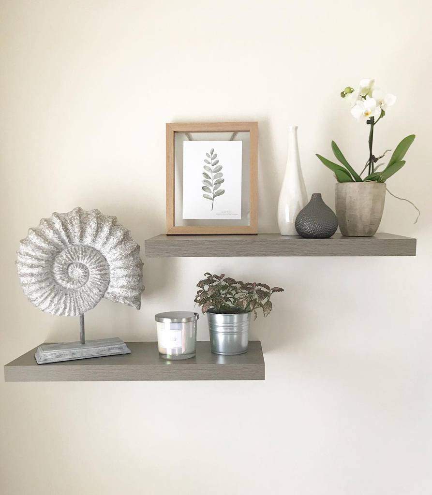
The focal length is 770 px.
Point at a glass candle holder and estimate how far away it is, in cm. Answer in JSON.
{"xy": [177, 334], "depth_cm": 172.7}
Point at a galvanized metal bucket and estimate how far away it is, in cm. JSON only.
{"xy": [229, 332], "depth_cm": 173.5}
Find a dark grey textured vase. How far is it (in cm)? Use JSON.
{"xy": [316, 220], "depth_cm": 165.0}
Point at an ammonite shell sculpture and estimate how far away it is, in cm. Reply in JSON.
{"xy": [80, 263], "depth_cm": 172.1}
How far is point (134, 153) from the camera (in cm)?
184.4
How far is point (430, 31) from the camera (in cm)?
179.9
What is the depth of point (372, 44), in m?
1.802
